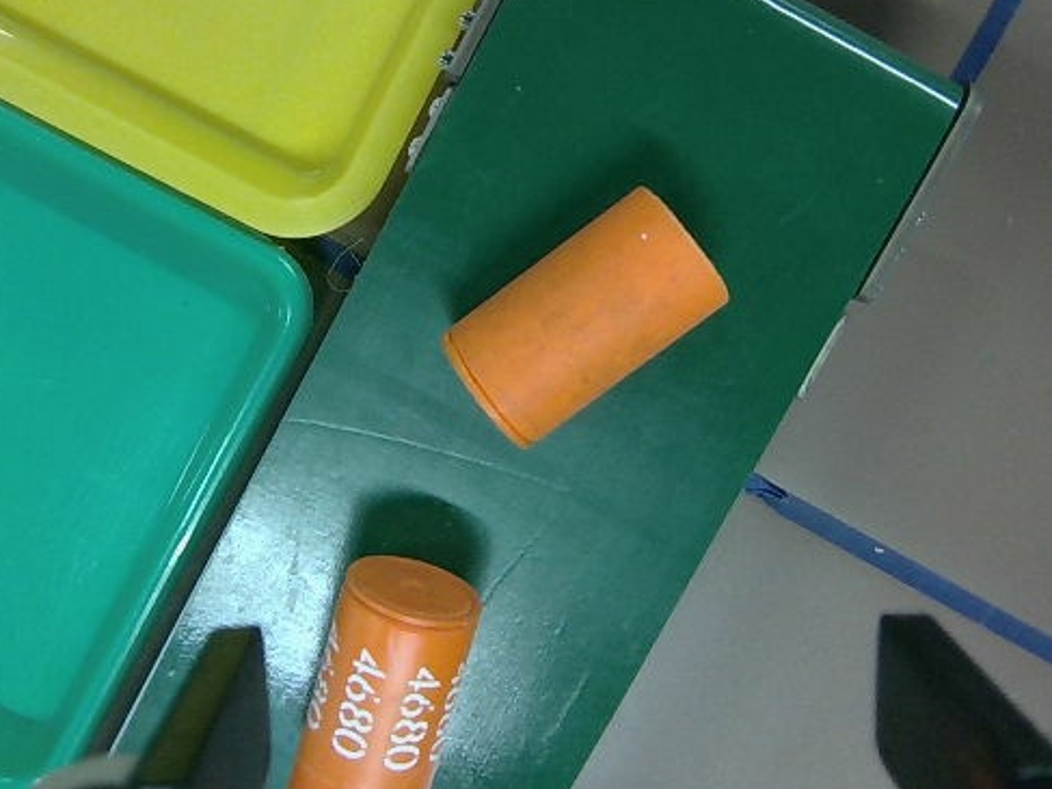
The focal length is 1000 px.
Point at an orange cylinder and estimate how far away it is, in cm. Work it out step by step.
Location: (627, 286)
Edges: (475, 398), (692, 237)
Apparent span = √((692 − 475)² + (398 − 237)²) = 270 px
Real span ≈ 8.3 cm
Depth = focal length × real span / apparent span = 1000 × 8.3 / 270 = 30.7 cm
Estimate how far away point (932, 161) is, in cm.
32.9
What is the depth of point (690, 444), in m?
0.339
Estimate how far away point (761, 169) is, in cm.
33.1
